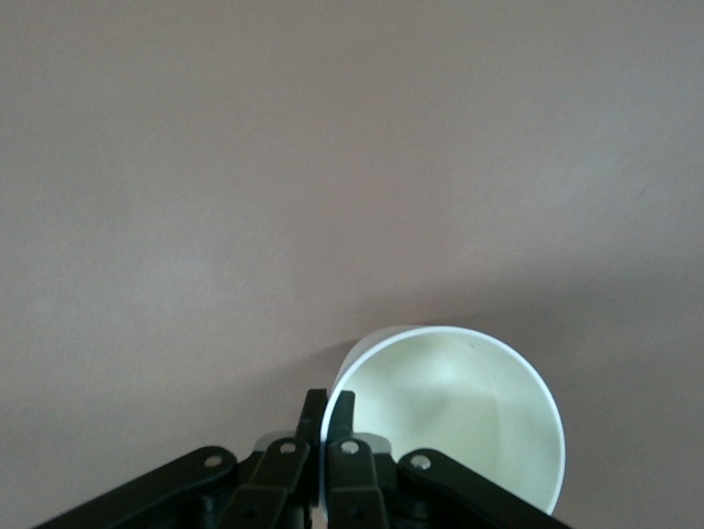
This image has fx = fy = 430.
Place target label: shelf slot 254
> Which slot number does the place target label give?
The label gives slot number 254.
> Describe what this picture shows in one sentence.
A black gripper is holding the rim of a white cup above a plain, light greyish surface.
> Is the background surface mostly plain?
Yes, the background surface is mostly plain.
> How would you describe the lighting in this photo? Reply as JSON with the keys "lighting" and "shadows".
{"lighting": "dim and soft", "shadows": "soft-edged"}
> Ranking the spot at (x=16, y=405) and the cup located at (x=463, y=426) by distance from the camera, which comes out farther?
The spot at (x=16, y=405).
